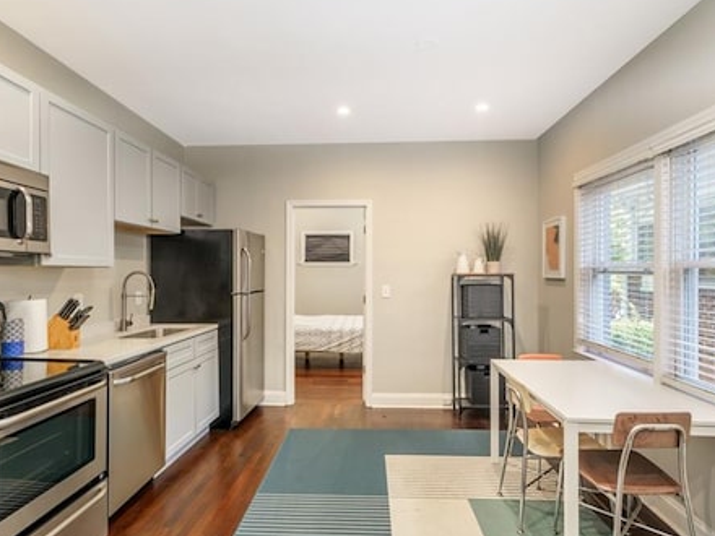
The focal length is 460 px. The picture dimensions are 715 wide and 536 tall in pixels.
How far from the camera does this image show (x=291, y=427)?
3910 mm

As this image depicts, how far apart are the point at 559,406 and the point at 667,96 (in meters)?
1.77

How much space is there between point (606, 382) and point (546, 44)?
6.38 ft

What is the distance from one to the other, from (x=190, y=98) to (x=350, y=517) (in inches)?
120

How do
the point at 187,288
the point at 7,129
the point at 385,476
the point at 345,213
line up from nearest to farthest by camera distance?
the point at 7,129 < the point at 385,476 < the point at 187,288 < the point at 345,213

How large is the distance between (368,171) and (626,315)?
2658 mm

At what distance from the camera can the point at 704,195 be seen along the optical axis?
7.48 ft

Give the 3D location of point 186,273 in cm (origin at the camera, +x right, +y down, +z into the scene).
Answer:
(-148, 5, 389)

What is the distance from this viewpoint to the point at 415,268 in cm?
464

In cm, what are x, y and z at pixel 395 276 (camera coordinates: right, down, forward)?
(38, 9, 464)

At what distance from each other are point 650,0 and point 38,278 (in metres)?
3.60

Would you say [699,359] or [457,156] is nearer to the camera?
[699,359]

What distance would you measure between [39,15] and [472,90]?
104 inches

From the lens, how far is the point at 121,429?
2418 mm

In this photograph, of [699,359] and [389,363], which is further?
[389,363]

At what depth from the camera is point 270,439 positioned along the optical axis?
3.65 metres

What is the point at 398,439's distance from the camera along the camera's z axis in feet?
12.0

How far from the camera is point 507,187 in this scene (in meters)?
4.59

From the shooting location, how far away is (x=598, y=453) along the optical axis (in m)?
2.28

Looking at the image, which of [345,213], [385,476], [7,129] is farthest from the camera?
[345,213]

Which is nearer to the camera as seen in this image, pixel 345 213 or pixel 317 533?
pixel 317 533

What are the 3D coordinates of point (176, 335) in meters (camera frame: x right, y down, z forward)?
(-1.29, 0.48, 3.20)

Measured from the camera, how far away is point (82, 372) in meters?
2.07
